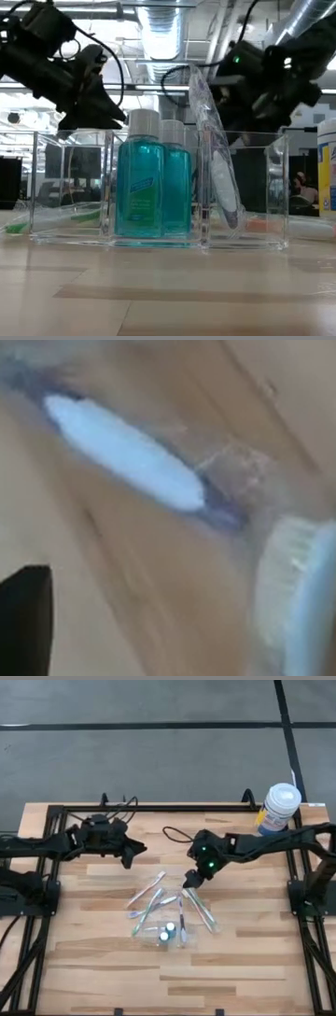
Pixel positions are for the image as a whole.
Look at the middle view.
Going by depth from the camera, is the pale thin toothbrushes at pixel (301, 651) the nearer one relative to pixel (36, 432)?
yes

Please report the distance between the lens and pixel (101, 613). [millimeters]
211mm from the camera.

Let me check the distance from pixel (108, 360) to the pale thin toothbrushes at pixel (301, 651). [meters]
Approximately 0.098m.

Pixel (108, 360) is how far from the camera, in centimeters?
It's about 20.3cm away.

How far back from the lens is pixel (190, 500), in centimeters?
Roughly 18.1cm from the viewpoint.

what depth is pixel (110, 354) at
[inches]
8.0in from the camera.

